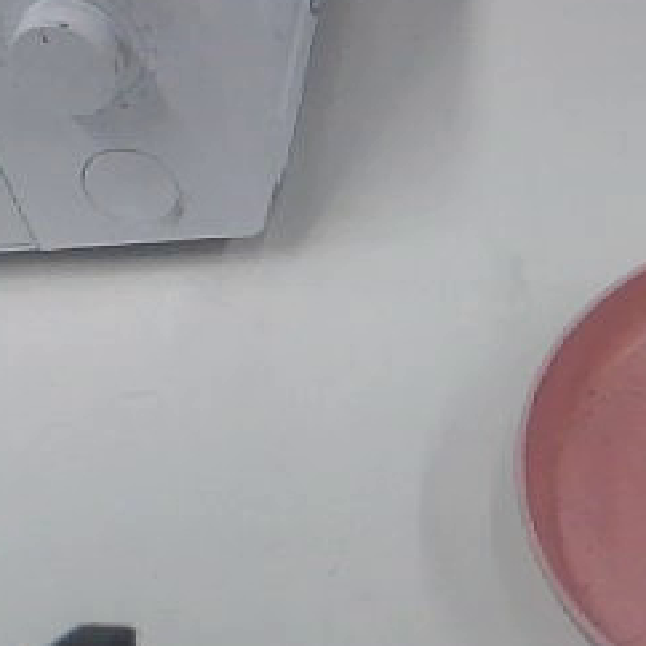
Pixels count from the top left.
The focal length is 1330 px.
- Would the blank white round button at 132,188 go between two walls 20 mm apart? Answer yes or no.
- No.
